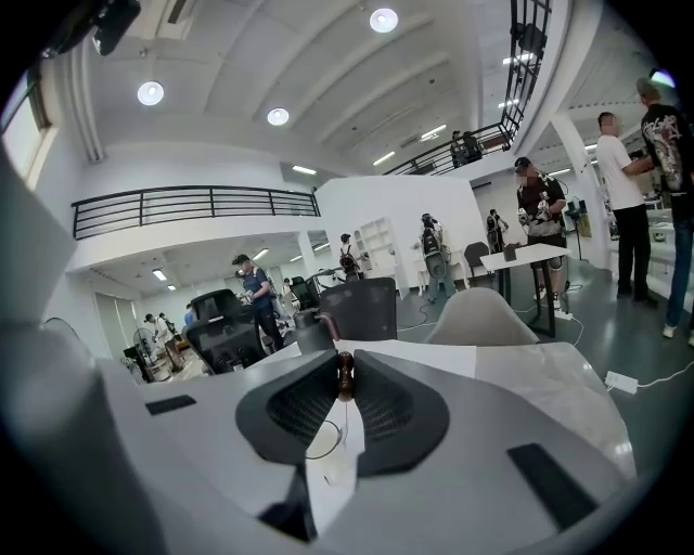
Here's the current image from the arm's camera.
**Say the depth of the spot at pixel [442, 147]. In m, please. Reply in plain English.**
Seen from the camera, the spot at pixel [442, 147] lies at a depth of 3.599m.

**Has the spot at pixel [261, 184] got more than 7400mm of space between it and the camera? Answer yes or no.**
no

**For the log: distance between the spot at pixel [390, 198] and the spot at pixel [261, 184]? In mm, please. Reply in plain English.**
As the crow flies, the spot at pixel [390, 198] to the spot at pixel [261, 184] is 3355mm.

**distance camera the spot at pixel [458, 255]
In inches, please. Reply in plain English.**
The distance between the lens and the spot at pixel [458, 255] is 109.3in.

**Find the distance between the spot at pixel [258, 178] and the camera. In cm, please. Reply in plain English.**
The depth of the spot at pixel [258, 178] is 370.3cm.

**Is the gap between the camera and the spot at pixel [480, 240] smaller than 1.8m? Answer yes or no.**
no

